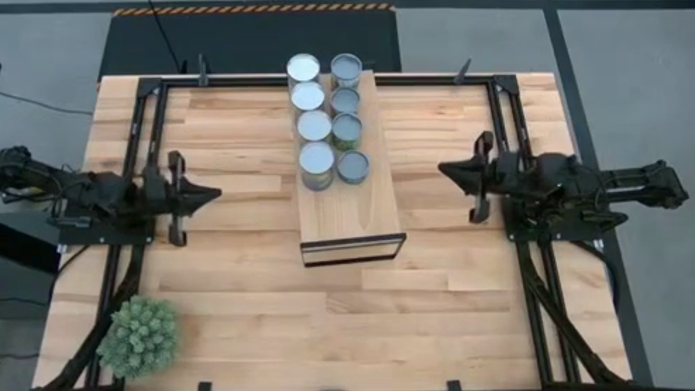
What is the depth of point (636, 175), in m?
0.865
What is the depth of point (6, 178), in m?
0.906
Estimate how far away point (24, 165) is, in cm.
88.2
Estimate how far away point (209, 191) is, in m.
0.866
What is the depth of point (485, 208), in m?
0.806
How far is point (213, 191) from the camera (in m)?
0.867
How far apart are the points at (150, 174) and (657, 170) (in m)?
0.961
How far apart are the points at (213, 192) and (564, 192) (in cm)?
65.6
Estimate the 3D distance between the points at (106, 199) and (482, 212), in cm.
65.7
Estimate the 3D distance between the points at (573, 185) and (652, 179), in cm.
15.8
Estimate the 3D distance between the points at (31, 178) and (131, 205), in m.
0.217
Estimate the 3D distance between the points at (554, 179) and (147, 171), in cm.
72.1
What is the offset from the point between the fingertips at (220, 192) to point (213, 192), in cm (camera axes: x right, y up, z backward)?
-1.2, 0.1, 0.8
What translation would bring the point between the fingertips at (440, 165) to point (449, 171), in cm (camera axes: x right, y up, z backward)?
1.4, -1.0, 0.9
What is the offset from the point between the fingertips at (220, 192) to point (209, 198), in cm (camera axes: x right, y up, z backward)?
-2.0, -1.0, 0.9
